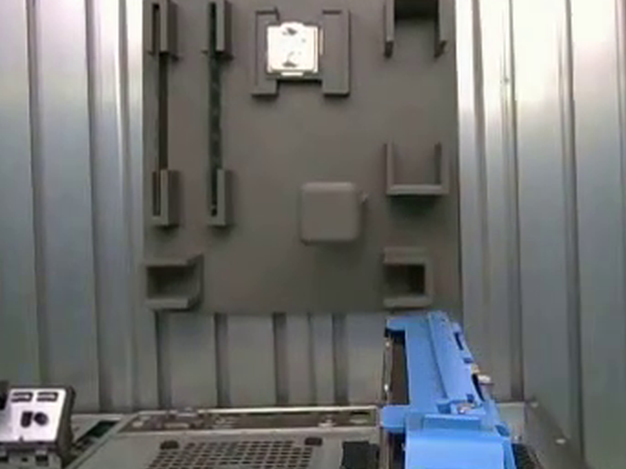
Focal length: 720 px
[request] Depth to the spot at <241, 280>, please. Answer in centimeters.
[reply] 49.0 cm
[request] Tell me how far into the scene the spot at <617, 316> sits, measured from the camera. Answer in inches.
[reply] 18.7 in
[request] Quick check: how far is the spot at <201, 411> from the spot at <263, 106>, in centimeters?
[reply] 20.4 cm
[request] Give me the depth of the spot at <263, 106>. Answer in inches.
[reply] 18.9 in
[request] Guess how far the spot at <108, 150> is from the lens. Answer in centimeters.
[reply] 50.3 cm
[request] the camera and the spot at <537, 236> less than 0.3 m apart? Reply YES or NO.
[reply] NO
